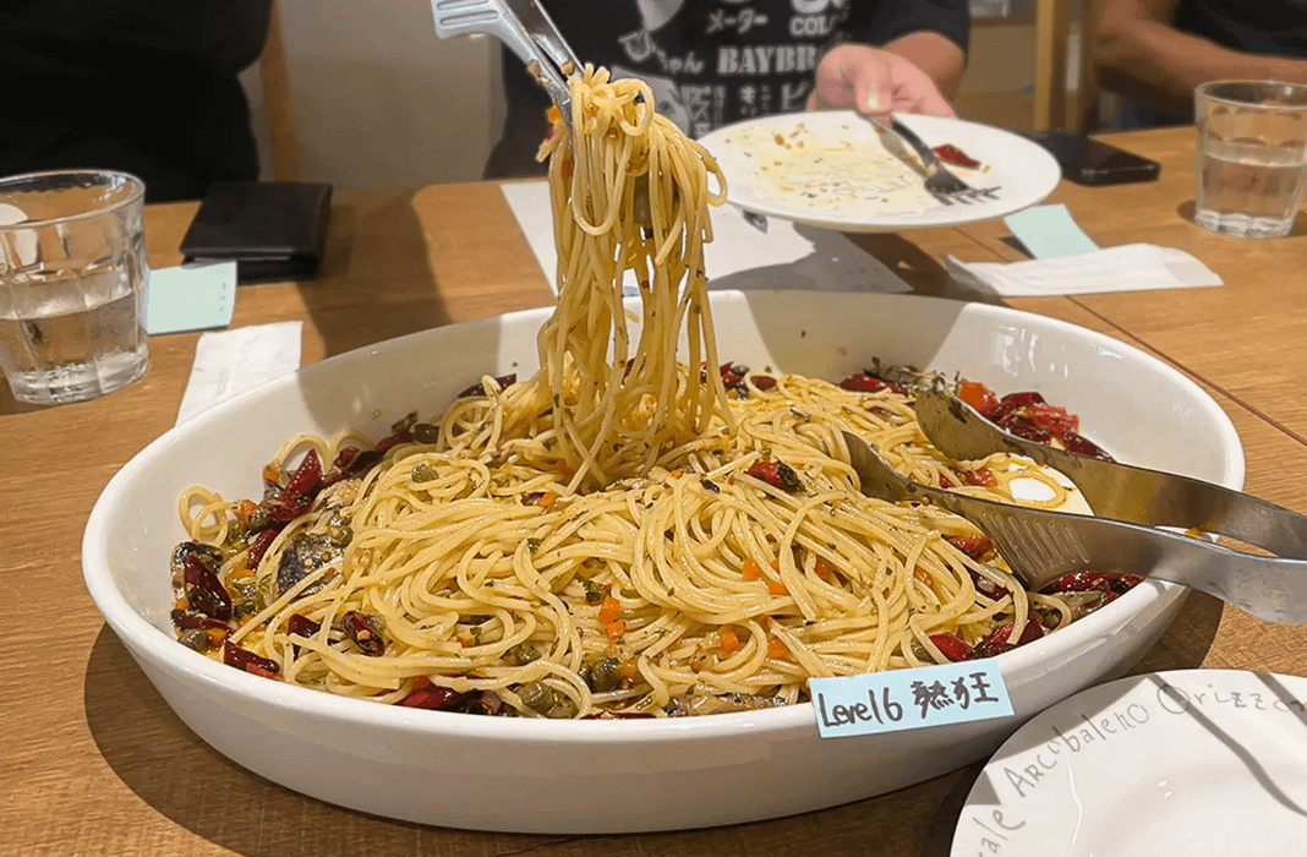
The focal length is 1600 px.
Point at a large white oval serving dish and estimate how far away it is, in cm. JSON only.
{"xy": [655, 747], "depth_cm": 54.2}
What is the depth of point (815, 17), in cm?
135.7
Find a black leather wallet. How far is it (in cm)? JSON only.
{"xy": [262, 228], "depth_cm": 104.3}
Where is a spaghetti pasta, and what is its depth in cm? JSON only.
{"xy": [606, 500], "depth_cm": 69.1}
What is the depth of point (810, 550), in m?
0.666
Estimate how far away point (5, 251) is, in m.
0.843
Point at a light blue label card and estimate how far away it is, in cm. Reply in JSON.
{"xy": [909, 698], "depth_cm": 55.8}
